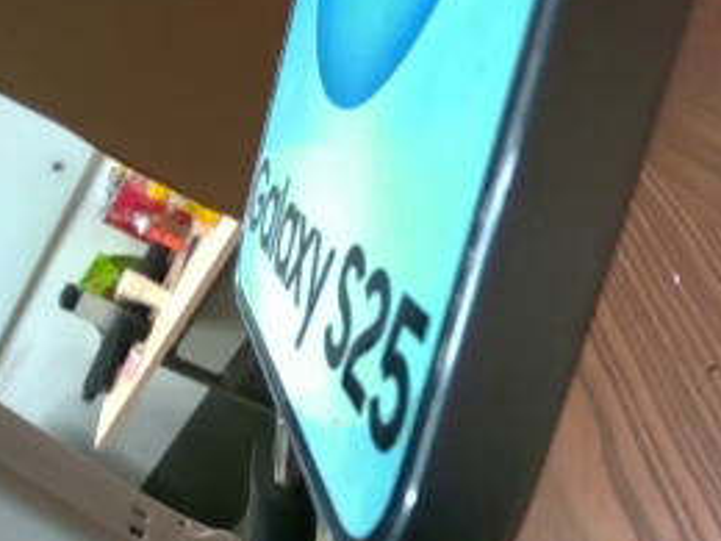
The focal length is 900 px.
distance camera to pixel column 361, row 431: 2in
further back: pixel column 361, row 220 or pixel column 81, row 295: pixel column 81, row 295
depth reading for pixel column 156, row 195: 88in
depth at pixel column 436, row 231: 2in
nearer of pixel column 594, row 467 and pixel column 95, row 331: pixel column 594, row 467
